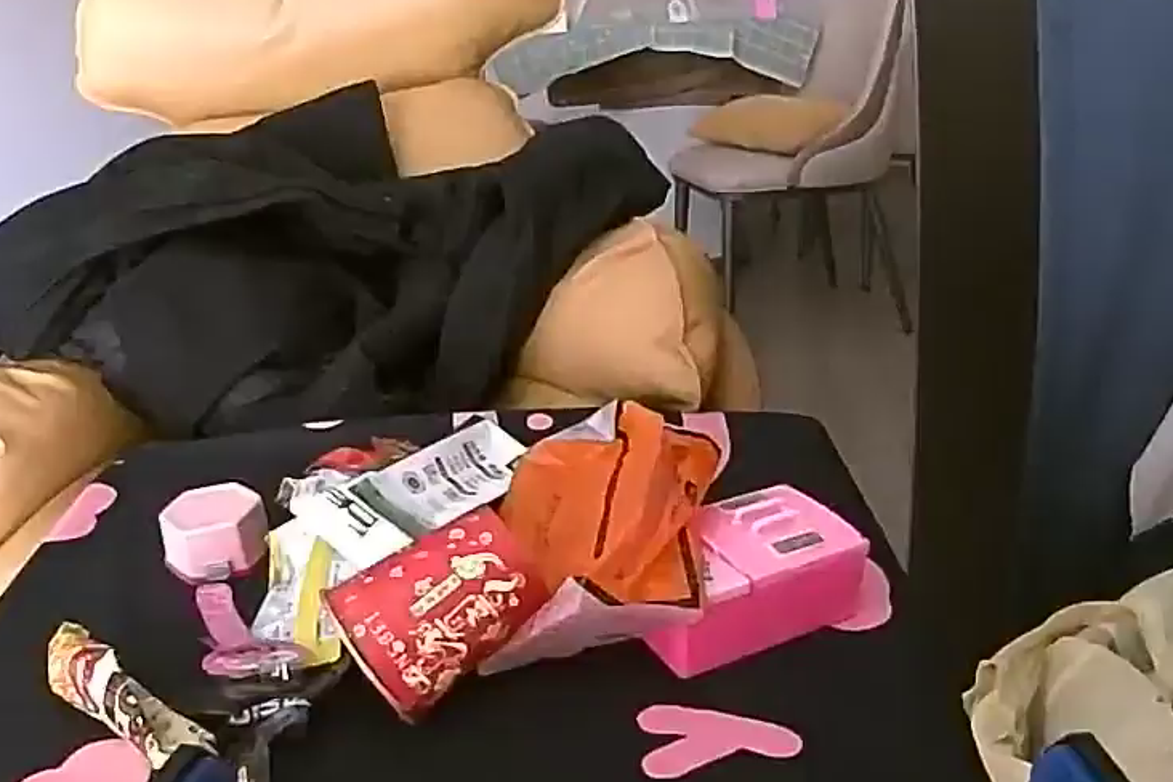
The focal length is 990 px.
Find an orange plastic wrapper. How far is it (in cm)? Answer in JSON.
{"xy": [625, 500], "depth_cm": 46.1}
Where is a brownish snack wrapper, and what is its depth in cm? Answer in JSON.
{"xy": [120, 709], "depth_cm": 37.0}
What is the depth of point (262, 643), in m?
0.45
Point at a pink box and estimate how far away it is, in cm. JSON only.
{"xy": [769, 572], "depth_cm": 45.4}
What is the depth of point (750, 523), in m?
0.48
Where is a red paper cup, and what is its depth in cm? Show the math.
Location: (428, 620)
Edge pixels: (359, 666), (523, 549)
Apparent size = √((523 − 359)² + (666 − 549)²) = 201 px
Actual size ≈ 8.5 cm
Distance = focal length × actual size / apparent size = 990 × 8.5 / 201 = 41.9 cm
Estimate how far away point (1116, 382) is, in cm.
61.2
